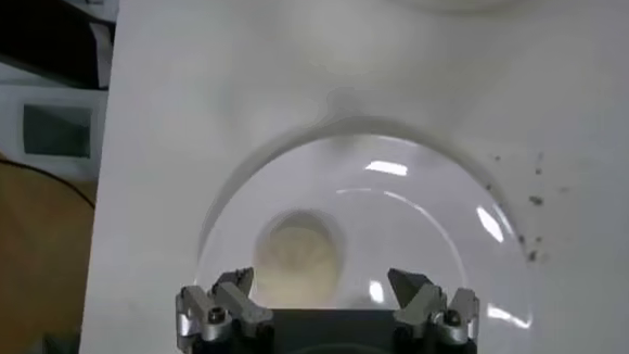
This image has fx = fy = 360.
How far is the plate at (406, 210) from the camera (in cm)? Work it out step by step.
Physical span: about 29.2 cm
Opposite edges: (240, 188), (528, 294)
Apparent span = sqrt((528 - 240)^2 + (294 - 188)^2) = 307 px
Depth = focal length * physical span / apparent span = 360 * 29.2 / 307 = 34.2 cm
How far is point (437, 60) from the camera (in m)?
0.366
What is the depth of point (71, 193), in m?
1.088
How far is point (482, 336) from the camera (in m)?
0.345
